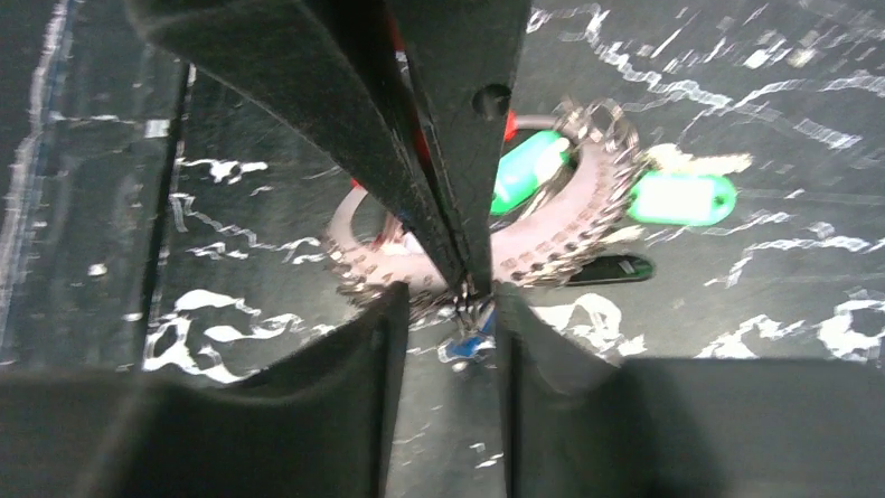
[request] If the arm must stay on the far side of the green key at (535, 159) from the green tag at (677, 198), which side of the green key at (535, 159) should it be on, right or left?
[a] right
[b] left
[reply] b
[request] Is it wrong to say the green tag at (677, 198) isn't to the right of the green key at (535, 159)?
[a] yes
[b] no
[reply] a
